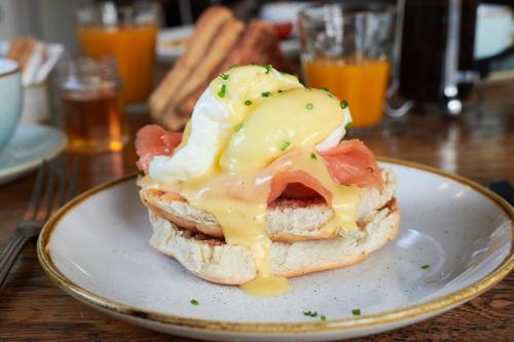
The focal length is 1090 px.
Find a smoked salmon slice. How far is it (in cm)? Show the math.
Position in the image: (284, 180)
Edge pixels: (136, 147), (382, 180)
Span in pixels = √((382 − 136)² + (180 − 147)²) = 248 px
Real span ≈ 10.8 cm
Distance = focal length × real span / span in pixels = 1090 × 10.8 / 248 = 47.5 cm
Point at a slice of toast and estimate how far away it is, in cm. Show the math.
Position in the image: (213, 63)
Edge pixels: (151, 111), (263, 22)
Span in pixels = √((263 − 151)² + (111 − 22)²) = 143 px
Real span ≈ 9.1 cm
Distance = focal length × real span / span in pixels = 1090 × 9.1 / 143 = 69.4 cm
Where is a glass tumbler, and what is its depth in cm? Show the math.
Position in the image: (92, 106)
Edge pixels: (85, 58), (98, 152)
Span in pixels = √((98 − 85)² + (152 − 58)²) = 95 px
Real span ≈ 5.8 cm
Distance = focal length × real span / span in pixels = 1090 × 5.8 / 95 = 66.5 cm
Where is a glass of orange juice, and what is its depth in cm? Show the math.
Position in the image: (350, 54)
Edge pixels: (332, 4), (373, 124)
Span in pixels = √((373 − 332)² + (124 − 4)²) = 127 px
Real span ≈ 7.8 cm
Distance = focal length × real span / span in pixels = 1090 × 7.8 / 127 = 66.9 cm
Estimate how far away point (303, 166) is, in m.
0.457
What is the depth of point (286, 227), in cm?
46.0
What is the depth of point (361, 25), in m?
0.668
